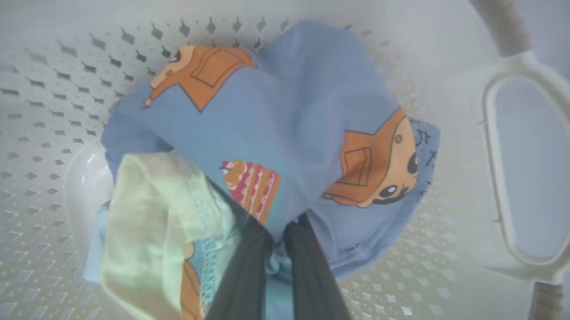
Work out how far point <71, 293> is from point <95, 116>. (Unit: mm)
around 111 millimetres

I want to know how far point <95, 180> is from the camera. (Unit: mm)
around 151 millimetres

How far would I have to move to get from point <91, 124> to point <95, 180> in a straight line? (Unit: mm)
around 47 millimetres

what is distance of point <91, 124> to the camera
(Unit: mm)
around 127 millimetres

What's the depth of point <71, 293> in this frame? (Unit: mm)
around 128 millimetres

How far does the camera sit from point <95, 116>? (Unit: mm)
around 125 millimetres

